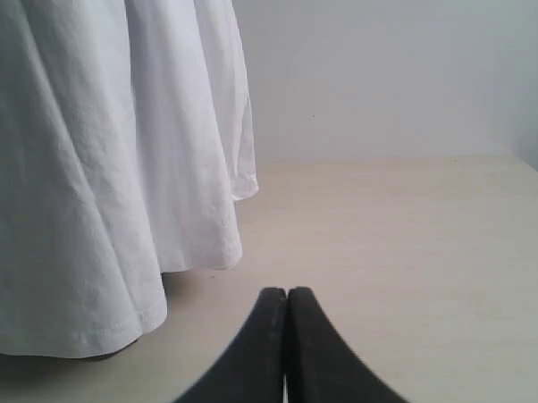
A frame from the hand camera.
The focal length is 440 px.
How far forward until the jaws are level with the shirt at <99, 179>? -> 14 cm
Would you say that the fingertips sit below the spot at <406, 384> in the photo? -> no
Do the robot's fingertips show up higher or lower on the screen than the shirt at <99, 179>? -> lower
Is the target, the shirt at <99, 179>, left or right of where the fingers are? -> left
